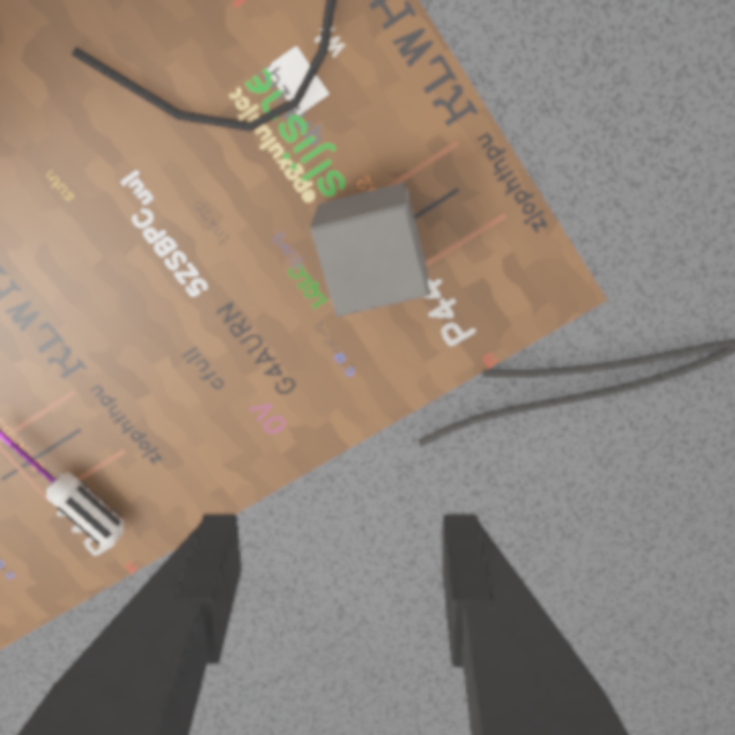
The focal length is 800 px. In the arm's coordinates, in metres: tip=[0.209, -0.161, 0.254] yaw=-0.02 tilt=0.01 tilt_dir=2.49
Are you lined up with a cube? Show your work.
Cube: pixel (370, 250)
Spot straight below the gripper: (365, 263)
Gap right in the image ~ 0.002 m
Gap up in the image ~ 0.006 m
Image right, in the arm's axes = (cos(yaw), sin(yaw)) = (cos(-0.02), sin(-0.02)) = (1.000, -0.020)
Image up, in the arm's axes = (-sin(yaw), cos(yaw)) = (0.020, 1.000)
Move = gap right * image right + gap up * image up = 0.002 * (1.000, -0.020) + 0.006 * (0.020, 1.000) = (0.002, 0.006) m
New position = tip + move = (0.209, -0.161) + (0.002, 0.006) = (0.211, -0.155) m
Distance to move = sqrt(0.002**2 + 0.006**2) = 0.006 m
Lined up (within 0.02 m)? 0.006 < 0.02, so yes
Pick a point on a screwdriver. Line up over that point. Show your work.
Screwdriver: pixel (76, 501)
Spot straight below the gripper: (365, 263)
Gap right in the image ~ -0.151 m
Gap up in the image ~ -0.136 m
Image right, in the arm's axes = (cos(yaw), sin(yaw)) = (cos(-0.02), sin(-0.02)) = (1.000, -0.020)
Image up, in the arm's axes = (-sin(yaw), cos(yaw)) = (0.020, 1.000)
Move = gap right * image right + gap up * image up = -0.151 * (1.000, -0.020) + (-0.136) * (0.020, 1.000) = (-0.154, -0.133) m
New position = tip + move = (0.209, -0.161) + (-0.154, -0.133) = (0.055, -0.294) m
Distance to move = sqrt((-0.154)**2 + (-0.133)**2) = 0.203 m
Lined up before moving (within 0.02 m)? 0.203 >= 0.02, so no
